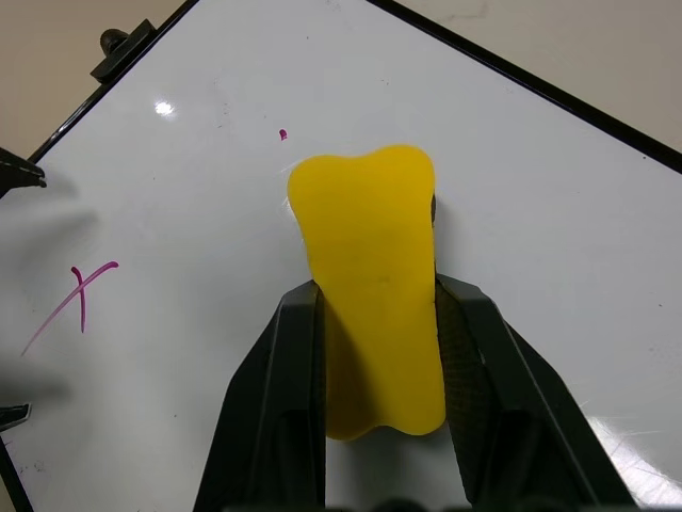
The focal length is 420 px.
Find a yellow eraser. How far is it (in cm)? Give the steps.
Position in the image: (360, 208)
Endpoints: (357, 157), (394, 426)
Apparent size = √((394 - 357)² + (426 - 157)²) = 272 px
Real size ≈ 6.2 cm
Distance from the camera = focal length · real size / apparent size = 420 · 6.2 / 272 = 9.6 cm
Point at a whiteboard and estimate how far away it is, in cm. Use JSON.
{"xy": [557, 219], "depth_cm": 11.4}
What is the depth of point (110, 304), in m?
0.142
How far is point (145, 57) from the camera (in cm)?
16.9
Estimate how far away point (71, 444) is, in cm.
12.9
